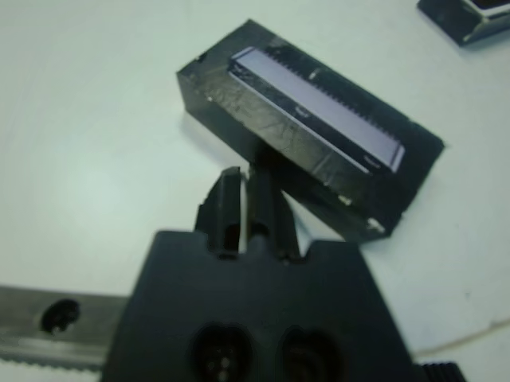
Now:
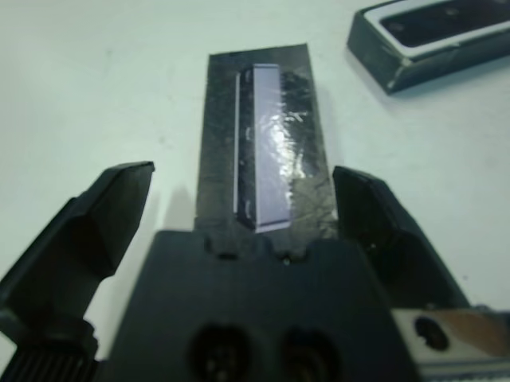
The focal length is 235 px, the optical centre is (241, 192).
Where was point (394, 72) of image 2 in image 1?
[472, 28]
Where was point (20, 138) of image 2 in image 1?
[106, 83]
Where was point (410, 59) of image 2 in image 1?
[487, 17]
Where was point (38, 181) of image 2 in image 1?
[158, 127]
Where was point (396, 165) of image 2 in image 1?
[485, 98]
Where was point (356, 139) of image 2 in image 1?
[453, 79]
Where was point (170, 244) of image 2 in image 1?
on the gripper
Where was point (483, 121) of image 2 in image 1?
out of view
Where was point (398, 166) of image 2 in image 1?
[487, 100]
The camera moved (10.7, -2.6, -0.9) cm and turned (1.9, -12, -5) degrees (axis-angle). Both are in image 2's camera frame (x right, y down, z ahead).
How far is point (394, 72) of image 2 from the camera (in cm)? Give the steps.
Match in image 1: (472, 28)
Lens distortion: too large to triangulate
Estimated depth ≈ 12.2 cm
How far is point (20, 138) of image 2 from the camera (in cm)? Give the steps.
Match in image 1: (106, 83)
Lens distortion: small
With the camera's turn undone = (106, 83) rotated by (-1.9, 12, 5) degrees = (175, 93)
Shift in x = 175 − 20 = 155 px
Pixels from centre = 175 − 241 = -66 px
Depth = (focal length × move right − pixels from centre × move ahead) ÷ shift = (235 × 10.7 − (-66) × (-0.9)) ÷ 155 = (2514.5 − 59.4) ÷ 155 = 2455.1 ÷ 155 = 15.8 cm
